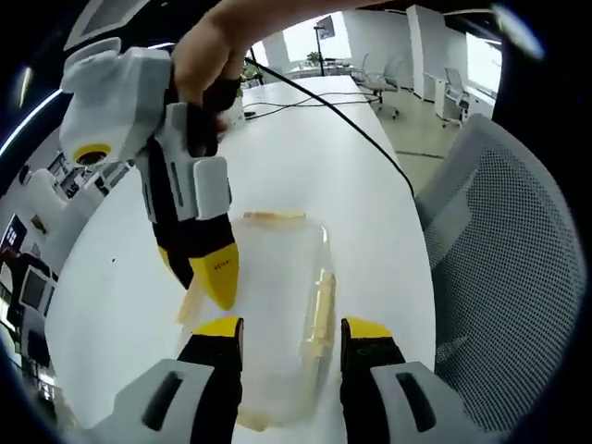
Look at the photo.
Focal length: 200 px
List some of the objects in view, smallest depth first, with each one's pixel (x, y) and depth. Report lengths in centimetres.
clear plastic tray: [285, 300]; 20.3 cm
white office chair: [378, 83]; 206.4 cm

